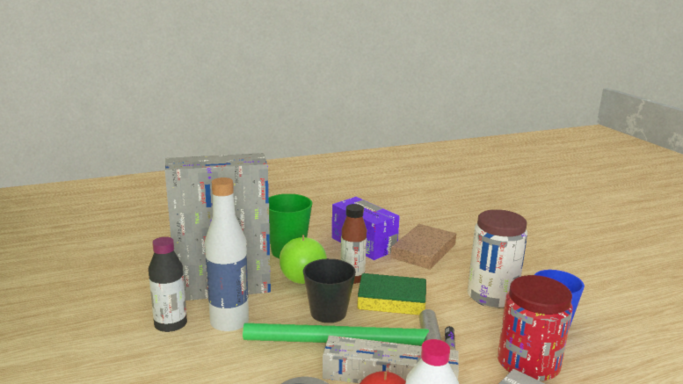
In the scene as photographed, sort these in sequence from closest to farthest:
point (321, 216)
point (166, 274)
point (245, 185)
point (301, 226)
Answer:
1. point (166, 274)
2. point (245, 185)
3. point (301, 226)
4. point (321, 216)

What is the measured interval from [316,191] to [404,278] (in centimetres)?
48.1

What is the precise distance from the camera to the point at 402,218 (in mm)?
1331

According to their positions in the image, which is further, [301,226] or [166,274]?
[301,226]

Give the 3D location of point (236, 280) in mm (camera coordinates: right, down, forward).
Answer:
(-154, 130, 907)

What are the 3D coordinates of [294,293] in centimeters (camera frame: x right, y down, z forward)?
(-7.8, 17.1, 103.6)

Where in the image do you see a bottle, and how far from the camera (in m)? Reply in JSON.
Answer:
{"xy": [354, 240], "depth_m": 1.040}

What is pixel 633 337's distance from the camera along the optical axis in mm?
945

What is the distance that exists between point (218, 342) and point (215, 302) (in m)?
0.06

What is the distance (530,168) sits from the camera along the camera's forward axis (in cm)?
165.0

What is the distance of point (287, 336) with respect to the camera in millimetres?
898

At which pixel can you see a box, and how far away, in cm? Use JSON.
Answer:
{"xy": [198, 214], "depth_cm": 95.6}

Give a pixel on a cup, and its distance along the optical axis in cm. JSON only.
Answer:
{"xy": [329, 296], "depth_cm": 93.2}

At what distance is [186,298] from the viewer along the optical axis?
1.01 m

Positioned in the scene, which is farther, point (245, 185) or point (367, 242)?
point (367, 242)

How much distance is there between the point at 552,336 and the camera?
81.2 cm

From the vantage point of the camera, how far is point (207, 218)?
0.96 metres

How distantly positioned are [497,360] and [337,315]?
0.801 feet

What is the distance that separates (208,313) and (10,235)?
509mm

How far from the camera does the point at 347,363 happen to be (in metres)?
0.82
